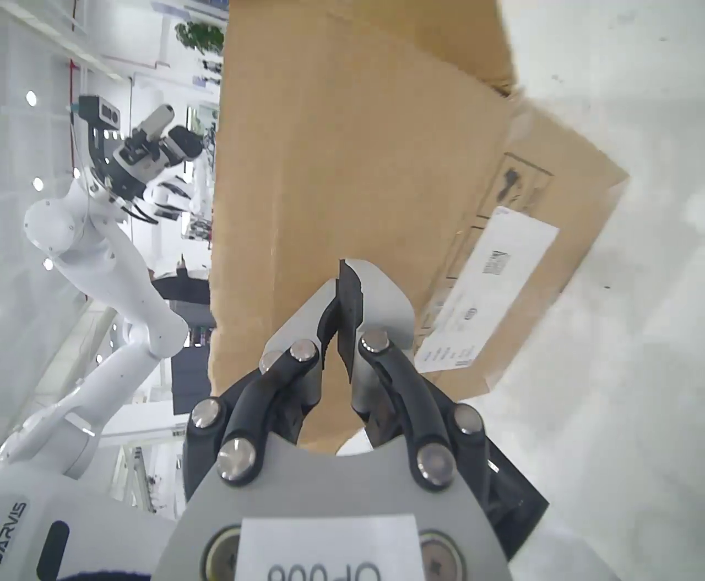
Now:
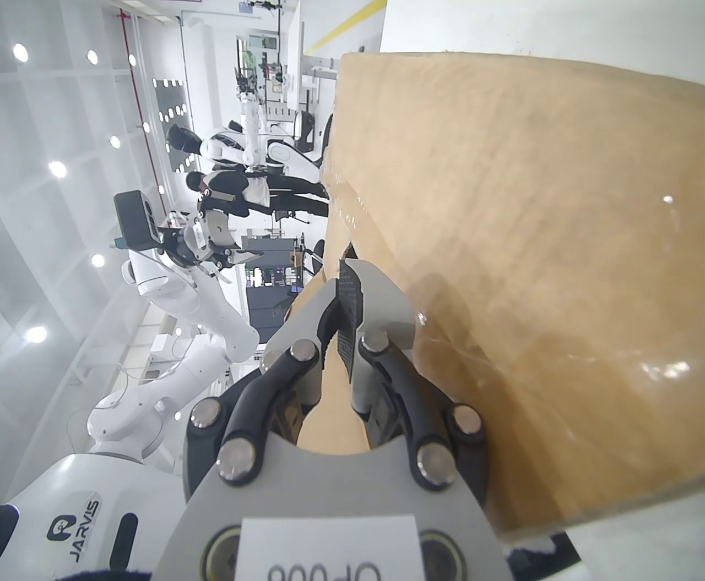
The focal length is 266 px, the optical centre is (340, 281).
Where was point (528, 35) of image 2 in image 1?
hidden
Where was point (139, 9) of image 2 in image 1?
[91, 63]
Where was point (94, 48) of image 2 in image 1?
[35, 90]
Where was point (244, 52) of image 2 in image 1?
[193, 119]
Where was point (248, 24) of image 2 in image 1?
[200, 96]
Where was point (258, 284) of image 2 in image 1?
[183, 343]
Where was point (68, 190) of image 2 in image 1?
out of view
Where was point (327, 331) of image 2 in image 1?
on the gripper
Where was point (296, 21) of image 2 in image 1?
hidden
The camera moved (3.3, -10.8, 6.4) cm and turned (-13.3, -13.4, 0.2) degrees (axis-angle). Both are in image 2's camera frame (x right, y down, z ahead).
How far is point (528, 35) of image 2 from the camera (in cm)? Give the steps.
Match in image 1: hidden, so can't triangulate
Estimated depth: about 20.4 cm
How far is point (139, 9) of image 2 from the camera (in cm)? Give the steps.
Match in image 1: (91, 63)
Lens distortion: too large to triangulate
Estimated depth: about 459.1 cm
